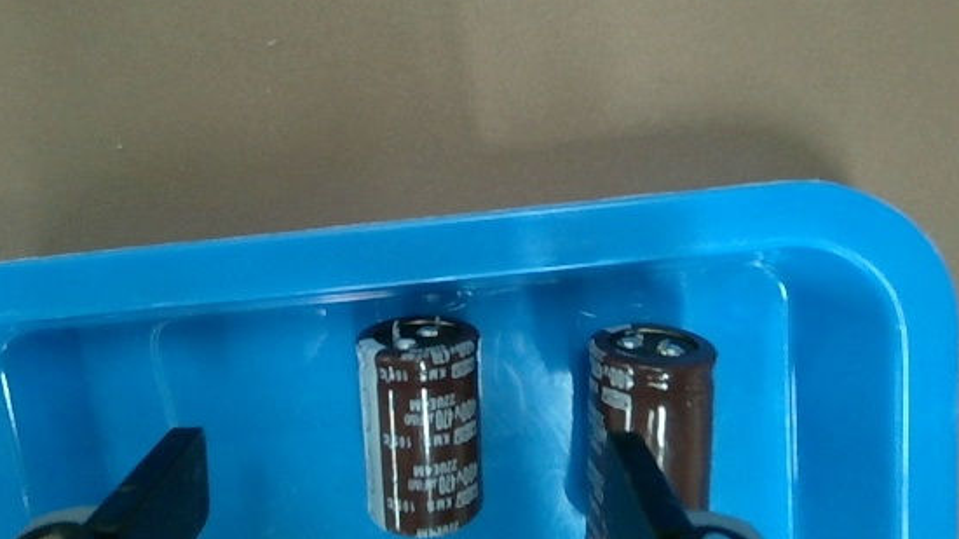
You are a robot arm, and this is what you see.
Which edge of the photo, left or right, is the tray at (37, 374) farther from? right
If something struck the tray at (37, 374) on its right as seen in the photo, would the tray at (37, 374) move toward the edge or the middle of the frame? the edge
